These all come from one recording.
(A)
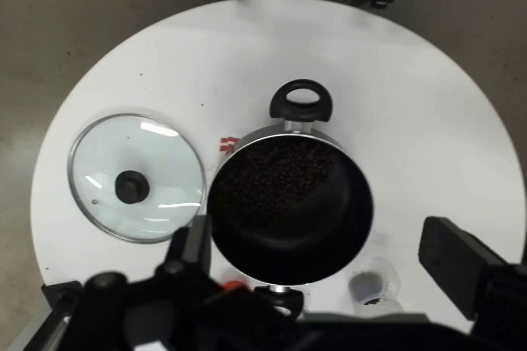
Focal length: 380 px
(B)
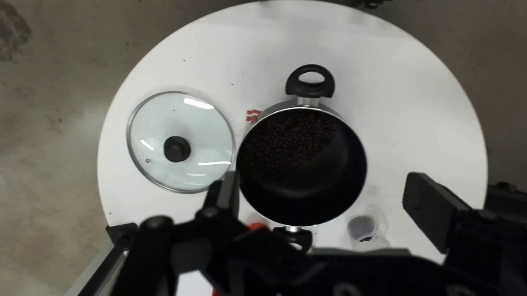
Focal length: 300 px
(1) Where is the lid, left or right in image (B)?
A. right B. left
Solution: B
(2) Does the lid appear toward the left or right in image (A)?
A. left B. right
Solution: A
